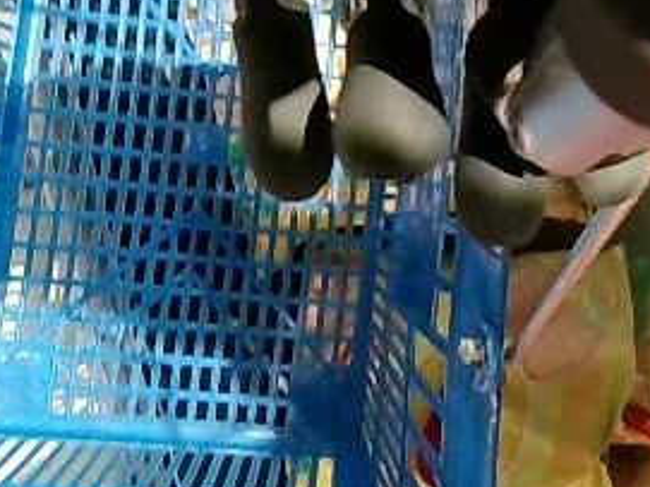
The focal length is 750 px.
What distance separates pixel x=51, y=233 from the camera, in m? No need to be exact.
I'd estimate 0.44 m.
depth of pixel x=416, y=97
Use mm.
About 117 mm.
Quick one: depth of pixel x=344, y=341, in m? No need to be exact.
About 0.44 m from the camera.
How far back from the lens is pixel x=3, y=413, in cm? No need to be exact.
Roughly 44 cm.
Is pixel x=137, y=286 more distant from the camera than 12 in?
Yes.
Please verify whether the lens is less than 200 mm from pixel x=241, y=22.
Yes.
